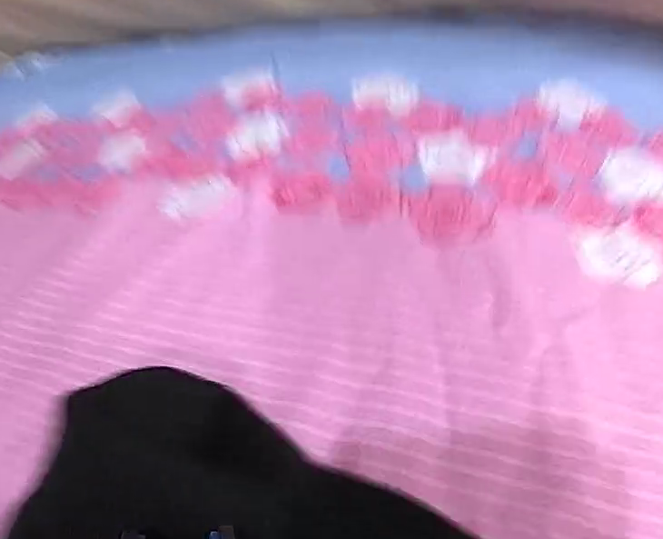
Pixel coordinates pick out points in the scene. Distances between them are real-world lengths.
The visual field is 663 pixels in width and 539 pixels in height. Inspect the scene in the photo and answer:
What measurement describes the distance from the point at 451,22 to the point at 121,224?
255 mm

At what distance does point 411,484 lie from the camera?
155mm

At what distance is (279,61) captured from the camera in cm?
36.4

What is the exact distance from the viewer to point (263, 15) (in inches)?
15.12

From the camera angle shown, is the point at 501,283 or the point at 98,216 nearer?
the point at 501,283

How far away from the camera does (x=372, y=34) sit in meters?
0.36

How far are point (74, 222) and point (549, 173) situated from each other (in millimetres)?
243

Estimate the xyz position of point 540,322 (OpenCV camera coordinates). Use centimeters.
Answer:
(7.5, 1.5, 19.1)

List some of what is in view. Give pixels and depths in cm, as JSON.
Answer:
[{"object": "black pants", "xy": [266, 491], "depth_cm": 14.7}]

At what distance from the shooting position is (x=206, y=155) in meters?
0.30

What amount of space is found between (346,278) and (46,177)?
0.23 meters

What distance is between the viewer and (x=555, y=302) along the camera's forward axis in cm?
19.6

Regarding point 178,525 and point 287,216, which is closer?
point 178,525

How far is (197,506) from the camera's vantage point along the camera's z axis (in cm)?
14.1

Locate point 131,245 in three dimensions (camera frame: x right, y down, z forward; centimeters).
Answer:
(-9.4, -1.3, 25.7)

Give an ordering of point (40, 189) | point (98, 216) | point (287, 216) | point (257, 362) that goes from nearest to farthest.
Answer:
point (257, 362) < point (287, 216) < point (98, 216) < point (40, 189)

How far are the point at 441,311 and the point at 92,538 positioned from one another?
13.9 cm

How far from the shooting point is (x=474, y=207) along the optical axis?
0.774ft
